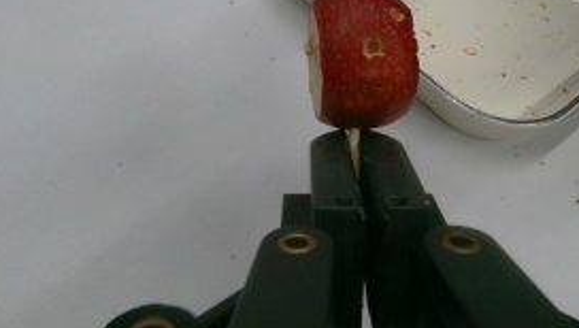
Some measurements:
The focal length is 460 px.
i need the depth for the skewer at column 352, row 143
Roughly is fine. 9 cm
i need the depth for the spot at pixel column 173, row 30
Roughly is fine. 20 cm
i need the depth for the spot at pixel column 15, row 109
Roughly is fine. 17 cm
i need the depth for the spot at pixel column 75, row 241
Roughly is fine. 14 cm
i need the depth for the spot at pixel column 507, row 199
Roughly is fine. 16 cm
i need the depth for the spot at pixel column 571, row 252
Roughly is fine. 15 cm
